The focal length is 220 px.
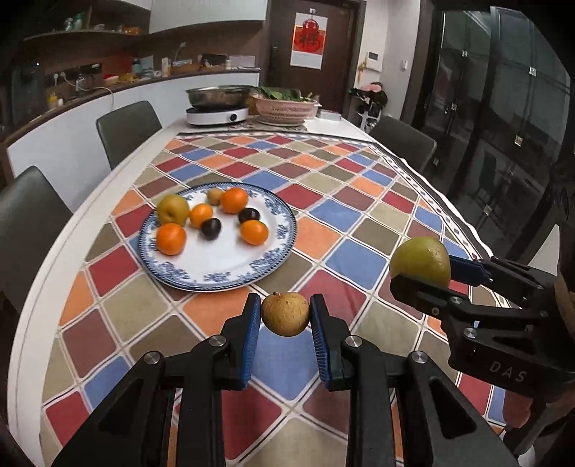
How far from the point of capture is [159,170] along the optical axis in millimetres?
424

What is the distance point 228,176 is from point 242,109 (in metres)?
0.463

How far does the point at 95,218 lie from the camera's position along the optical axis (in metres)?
0.289

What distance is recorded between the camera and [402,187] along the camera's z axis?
47.1 cm

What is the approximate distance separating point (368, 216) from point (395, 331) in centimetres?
20.6

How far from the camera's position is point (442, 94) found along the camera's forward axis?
1.117 metres

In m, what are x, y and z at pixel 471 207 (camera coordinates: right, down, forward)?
(1.282, -0.251, 1.103)

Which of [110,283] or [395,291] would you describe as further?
[110,283]

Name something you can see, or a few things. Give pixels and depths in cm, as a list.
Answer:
- blue-and-white plate (219,271): 23.6 cm
- checked cloth (338,223): 33.2 cm
- small brown-yellow fruit (285,313): 10.5 cm
- steel pan (217,106): 65.7 cm
- green-brown pear (421,260): 12.6 cm

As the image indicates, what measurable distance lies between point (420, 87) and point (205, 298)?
2.121 m

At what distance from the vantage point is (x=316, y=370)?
0.571ft

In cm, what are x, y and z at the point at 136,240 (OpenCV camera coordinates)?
(-21.3, -0.5, 26.6)

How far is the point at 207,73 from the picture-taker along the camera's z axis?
1374mm

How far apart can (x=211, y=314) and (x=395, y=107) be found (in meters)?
2.218

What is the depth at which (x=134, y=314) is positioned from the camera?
0.189 m

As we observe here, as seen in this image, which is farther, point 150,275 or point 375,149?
point 375,149

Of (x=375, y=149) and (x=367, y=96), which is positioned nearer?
(x=375, y=149)

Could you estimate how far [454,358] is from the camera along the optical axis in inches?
2.67
